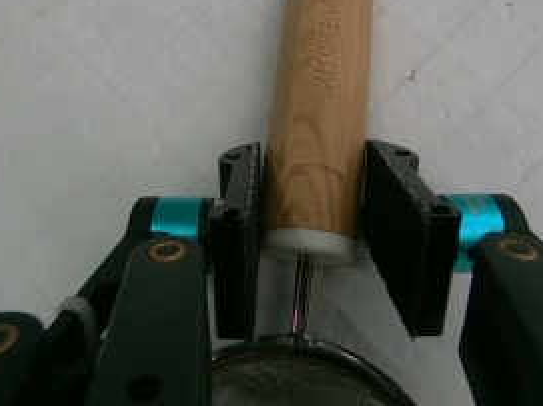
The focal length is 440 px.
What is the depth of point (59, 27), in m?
0.133
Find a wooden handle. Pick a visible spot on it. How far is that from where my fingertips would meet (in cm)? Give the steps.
Where the fingertips would meet: at (302, 190), depth ≈ 11.2 cm
Wooden handle: at (317, 131), depth ≈ 9.2 cm
Ahead = object depth - fingertip depth = 9.2 - 11.2 = -2.0 cm
Right of the fingertips ≈ 0.1 cm
Down from the fingertips ≈ -1.4 cm
Distance = √(ahead² + right² + down²) = √((-2.0)² + 0.1² + (-1.4)²) = 2.4 cm
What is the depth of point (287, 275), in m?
0.099
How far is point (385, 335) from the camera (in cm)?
9.7
